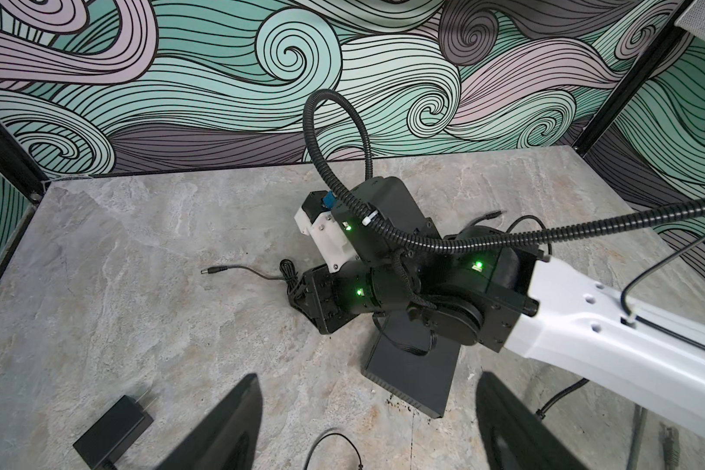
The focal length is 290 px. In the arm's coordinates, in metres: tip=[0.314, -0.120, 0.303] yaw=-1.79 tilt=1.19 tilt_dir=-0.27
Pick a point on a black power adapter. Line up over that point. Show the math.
Black power adapter: pixel (104, 443)
Spot straight below the gripper: (329, 461)
Error right in the picture ≈ -0.219 m
Error up in the picture ≈ 0.012 m
Picture right, in the arm's axes = (cos(yaw), sin(yaw)) = (cos(-1.79), sin(-1.79)) = (-0.217, -0.976)
Picture up, in the arm's axes = (-sin(yaw), cos(yaw)) = (0.976, -0.217)
Move = error right · picture right + error up · picture up = -0.219 · (-0.217, -0.976) + 0.012 · (0.976, -0.217) = (0.059, 0.211) m
New position = tip + move = (0.314, -0.120) + (0.059, 0.211) = (0.373, 0.091) m
Length of the move = √(0.059² + 0.211²) = 0.219 m
Already lined up (within 0.02 m)? 0.219 ≥ 0.02, so no
